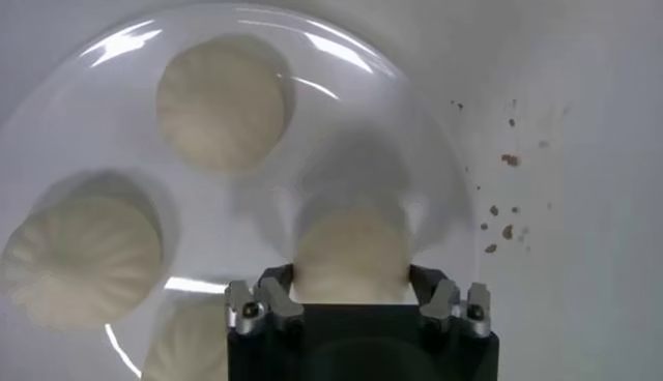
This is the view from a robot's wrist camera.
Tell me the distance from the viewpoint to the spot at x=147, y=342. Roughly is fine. 23 cm.
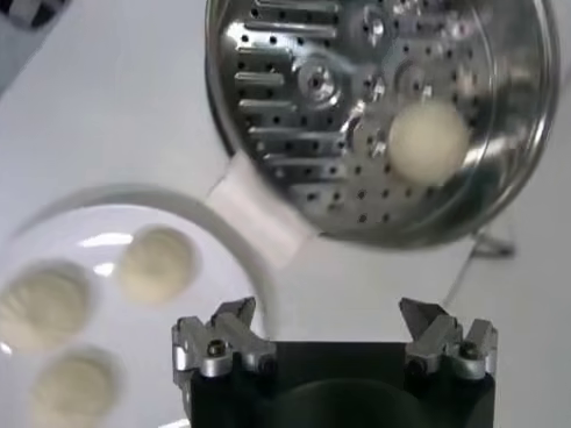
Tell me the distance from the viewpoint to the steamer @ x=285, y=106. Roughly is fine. 34 cm.
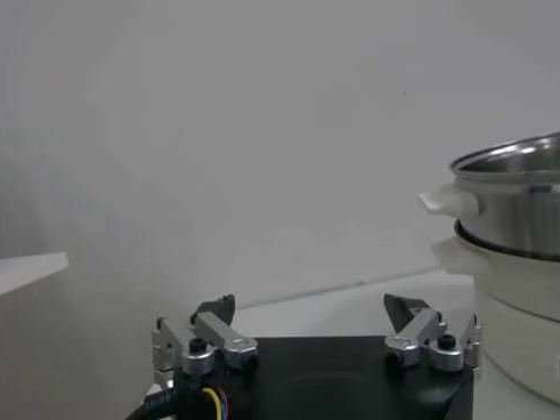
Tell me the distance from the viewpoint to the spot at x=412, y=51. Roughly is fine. 61 cm.
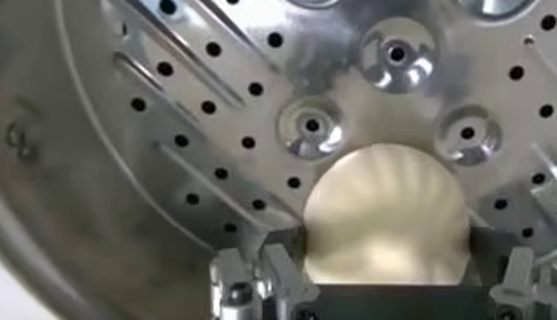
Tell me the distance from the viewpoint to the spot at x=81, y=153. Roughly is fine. 24 cm.
